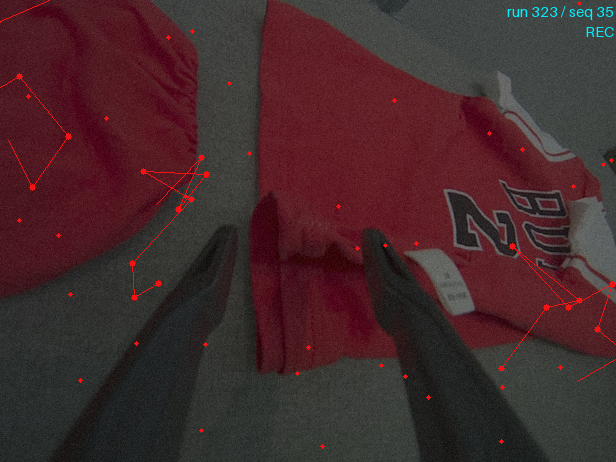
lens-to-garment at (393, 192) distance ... 19.1 cm
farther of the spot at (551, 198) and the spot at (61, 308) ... the spot at (551, 198)
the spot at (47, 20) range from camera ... 9.8 cm
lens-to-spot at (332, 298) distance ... 14.5 cm
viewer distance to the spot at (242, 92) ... 16.0 cm
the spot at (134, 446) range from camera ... 5.3 cm
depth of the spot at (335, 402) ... 14.1 cm
